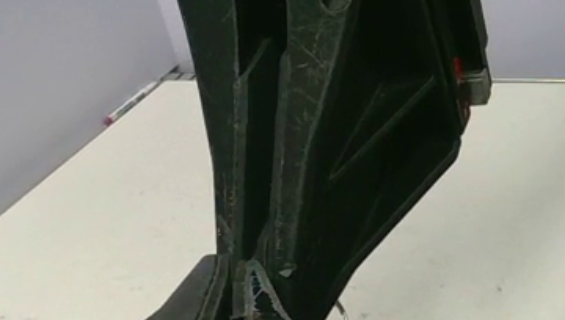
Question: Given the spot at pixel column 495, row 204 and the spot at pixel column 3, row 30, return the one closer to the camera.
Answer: spot at pixel column 495, row 204

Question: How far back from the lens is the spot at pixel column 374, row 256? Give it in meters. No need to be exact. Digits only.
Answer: 0.59

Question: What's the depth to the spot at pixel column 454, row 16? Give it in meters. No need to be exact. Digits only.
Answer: 0.18

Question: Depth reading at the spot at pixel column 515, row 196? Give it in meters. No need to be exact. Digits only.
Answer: 0.61

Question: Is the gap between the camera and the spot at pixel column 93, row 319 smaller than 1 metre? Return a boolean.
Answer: True

